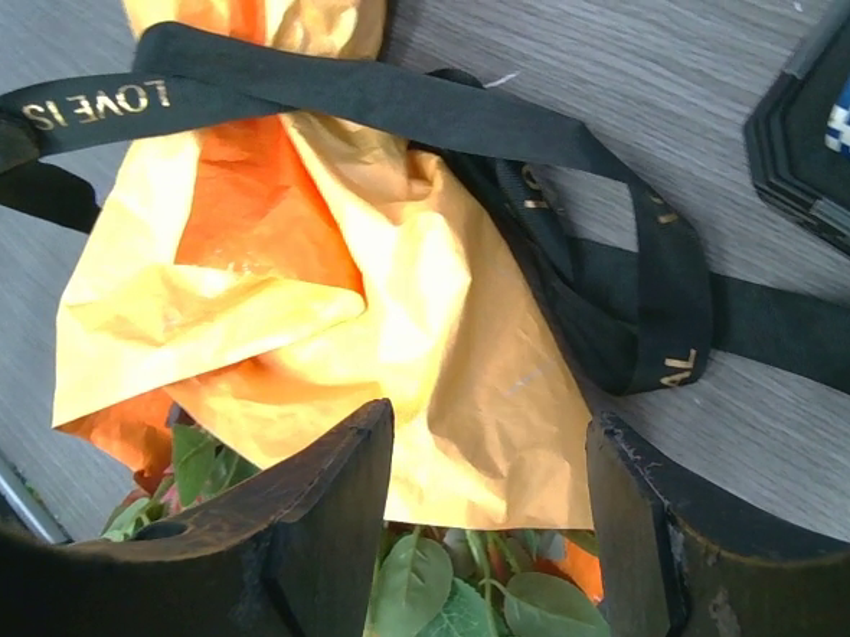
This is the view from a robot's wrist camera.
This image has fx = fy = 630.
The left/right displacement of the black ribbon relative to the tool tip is 5.3 centimeters to the right.
